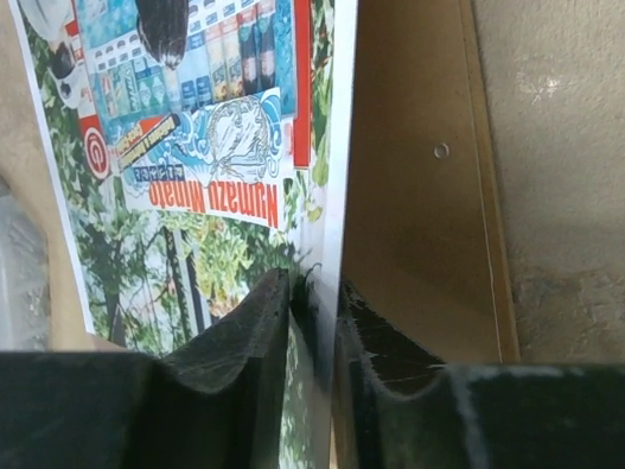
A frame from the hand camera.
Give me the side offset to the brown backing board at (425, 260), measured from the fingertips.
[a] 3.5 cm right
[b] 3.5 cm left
a
